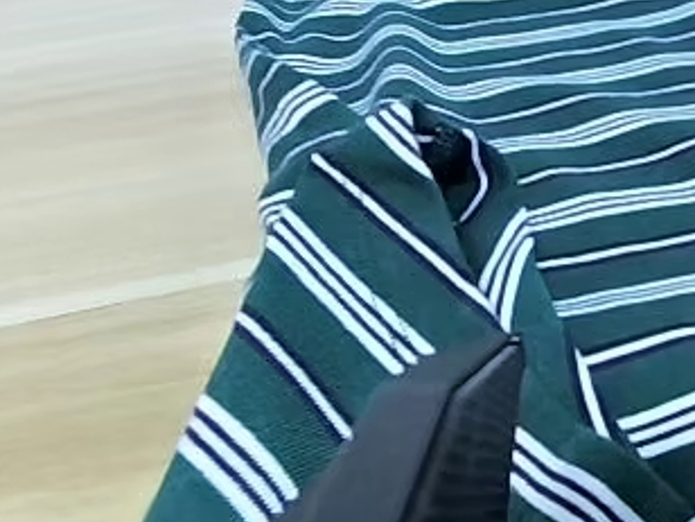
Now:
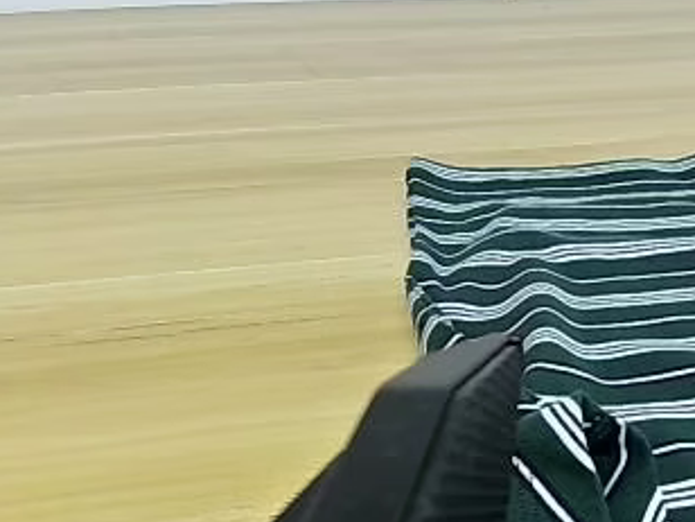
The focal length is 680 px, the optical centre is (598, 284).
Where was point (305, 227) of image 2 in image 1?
out of view
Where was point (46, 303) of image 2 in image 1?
out of view
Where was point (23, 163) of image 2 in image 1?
out of view
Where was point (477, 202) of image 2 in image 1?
out of view
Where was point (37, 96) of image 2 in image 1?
out of view
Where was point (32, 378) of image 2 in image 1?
out of view
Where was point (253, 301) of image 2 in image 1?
[61, 75]
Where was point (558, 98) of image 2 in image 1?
out of view
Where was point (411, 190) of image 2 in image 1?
out of view
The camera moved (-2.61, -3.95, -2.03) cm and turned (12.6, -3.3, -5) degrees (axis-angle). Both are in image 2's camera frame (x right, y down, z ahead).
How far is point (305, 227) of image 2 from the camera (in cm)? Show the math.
Same point in image 1: out of view, so can't triangulate
Depth by eye ≈ 32.6 cm
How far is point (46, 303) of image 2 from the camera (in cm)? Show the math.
Same point in image 1: out of view, so can't triangulate
Depth by eye ≈ 27.0 cm
